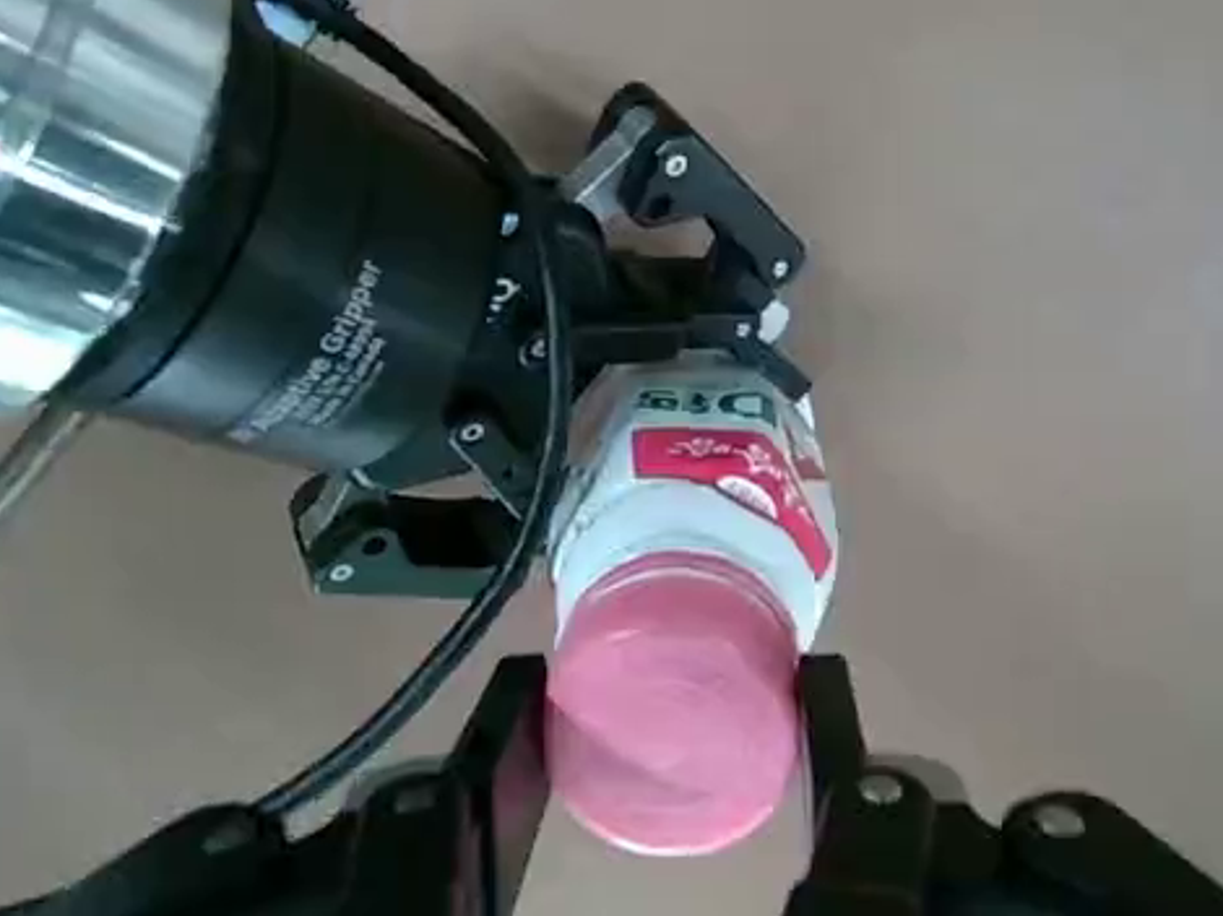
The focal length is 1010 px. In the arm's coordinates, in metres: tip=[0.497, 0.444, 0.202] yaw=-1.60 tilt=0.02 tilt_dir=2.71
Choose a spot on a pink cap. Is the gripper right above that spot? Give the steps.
Pink cap: pixel (670, 716)
Where the gripper would land: (679, 695)
Gap right in the picture ~ -0.001 m
Gap up in the picture ~ 0.002 m
Picture right, in the arm's axes = (cos(yaw), sin(yaw)) = (cos(-1.60), sin(-1.60)) = (-0.029, -1.000)
Picture up, in the arm's axes = (-sin(yaw), cos(yaw)) = (1.000, -0.029)
Move = gap right * picture right + gap up * picture up = -0.001 * (-0.029, -1.000) + 0.002 * (1.000, -0.029) = (0.002, 0.001) m
Goal = tip + move = (0.497, 0.444) + (0.002, 0.001) = (0.499, 0.445) m
Length of the move = sqrt(0.002**2 + 0.001**2) = 0.002 m
Lined up (within 0.02 m)? 0.002 < 0.02, so yes
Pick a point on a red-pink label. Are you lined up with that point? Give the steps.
Red-pink label: pixel (745, 467)
Where the gripper would land: (679, 695)
Gap right in the picture ~ 0.010 m
Gap up in the picture ~ 0.025 m
Picture right, in the arm's axes = (cos(yaw), sin(yaw)) = (cos(-1.60), sin(-1.60)) = (-0.029, -1.000)
Picture up, in the arm's axes = (-sin(yaw), cos(yaw)) = (1.000, -0.029)
Move = gap right * picture right + gap up * picture up = 0.010 * (-0.029, -1.000) + 0.025 * (1.000, -0.029) = (0.025, -0.011) m
Goal = tip + move = (0.497, 0.444) + (0.025, -0.011) = (0.522, 0.433) m
Length of the move = sqrt(0.025**2 + (-0.011)**2) = 0.027 m
Lined up (within 0.02 m)? 0.027 >= 0.02, so no
